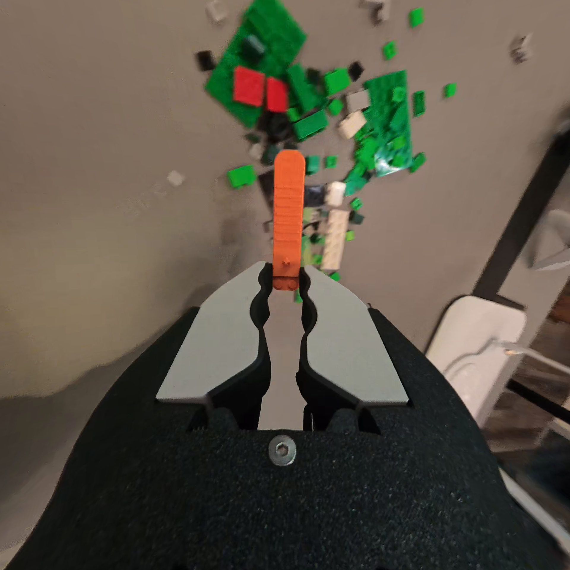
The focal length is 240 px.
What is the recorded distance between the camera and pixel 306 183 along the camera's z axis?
6.97 inches

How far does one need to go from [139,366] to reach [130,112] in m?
0.14

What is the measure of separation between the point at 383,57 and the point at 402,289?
187 millimetres

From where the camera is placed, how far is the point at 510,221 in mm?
266

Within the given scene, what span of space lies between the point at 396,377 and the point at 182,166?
160 millimetres

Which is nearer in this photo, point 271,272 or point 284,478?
point 284,478

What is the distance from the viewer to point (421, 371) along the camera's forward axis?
70mm

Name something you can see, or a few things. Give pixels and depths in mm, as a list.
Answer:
- orange brick separator (287, 213): 123 mm
- white chair (481, 354): 313 mm
- green plate (265, 46): 140 mm

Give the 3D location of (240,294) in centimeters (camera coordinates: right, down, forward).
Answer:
(-1.9, 0.4, 10.1)

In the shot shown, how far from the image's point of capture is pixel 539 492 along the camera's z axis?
7.688 ft

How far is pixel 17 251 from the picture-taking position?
134 millimetres

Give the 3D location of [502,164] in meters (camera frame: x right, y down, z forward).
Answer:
(0.215, -0.119, 0.236)

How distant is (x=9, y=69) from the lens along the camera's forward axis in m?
0.11

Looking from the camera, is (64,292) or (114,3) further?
(64,292)

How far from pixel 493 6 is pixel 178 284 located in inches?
12.50

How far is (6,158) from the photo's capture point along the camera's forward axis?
0.399ft

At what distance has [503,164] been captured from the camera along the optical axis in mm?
237
